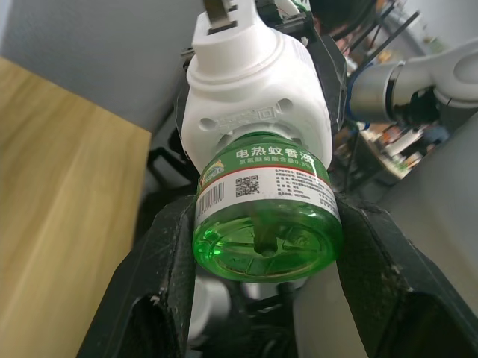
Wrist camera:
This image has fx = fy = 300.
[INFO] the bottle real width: 1.5 inches
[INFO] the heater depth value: 3.6 inches
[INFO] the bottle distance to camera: 2.8 inches
